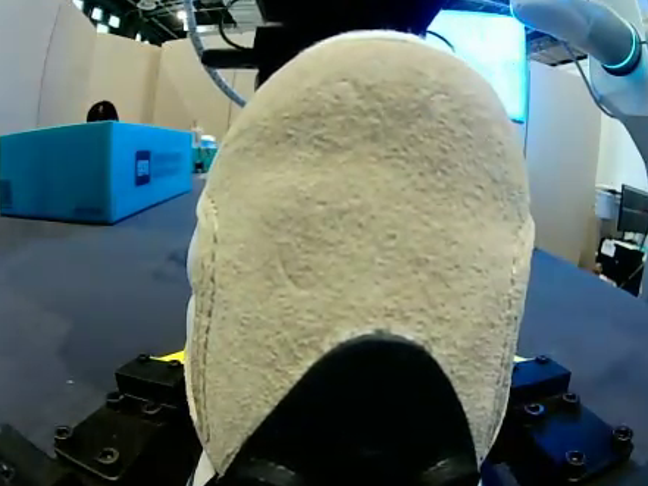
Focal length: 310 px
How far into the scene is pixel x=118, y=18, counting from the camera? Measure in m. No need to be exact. It's about 3.26 m away.
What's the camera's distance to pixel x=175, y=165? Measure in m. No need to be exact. Roughly 0.58 m.
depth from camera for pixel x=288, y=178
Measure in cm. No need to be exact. I'd estimate 5 cm.
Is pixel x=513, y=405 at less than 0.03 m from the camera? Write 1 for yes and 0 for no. 0
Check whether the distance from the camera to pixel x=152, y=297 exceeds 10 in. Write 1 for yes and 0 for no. 0
